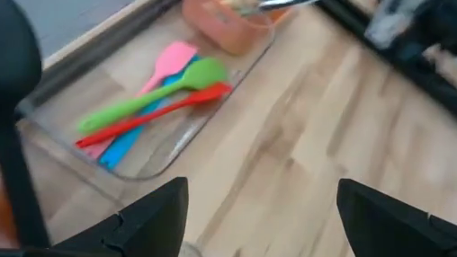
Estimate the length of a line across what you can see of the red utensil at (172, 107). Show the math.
Physical size ≈ 20.2 cm
Edges: (77, 146), (228, 86)
Size in pixels = √((228 - 77)² + (146 - 86)²) = 162 px
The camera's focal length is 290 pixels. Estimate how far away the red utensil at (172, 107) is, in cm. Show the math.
Depth = focal length × physical size / size in pixels = 290 × 20.2 / 162 = 36.2 cm
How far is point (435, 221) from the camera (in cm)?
7.2
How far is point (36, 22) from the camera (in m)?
0.339
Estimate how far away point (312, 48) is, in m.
0.522
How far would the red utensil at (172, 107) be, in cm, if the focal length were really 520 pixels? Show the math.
Depth = focal length × physical size / size in pixels = 520 × 20.2 / 162 = 64.8 cm
